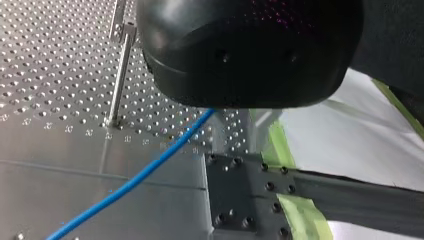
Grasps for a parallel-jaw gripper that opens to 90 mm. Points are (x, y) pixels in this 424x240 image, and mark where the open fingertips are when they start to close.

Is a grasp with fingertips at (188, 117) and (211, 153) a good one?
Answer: No

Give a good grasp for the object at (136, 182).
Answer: [[156, 145], [181, 163]]

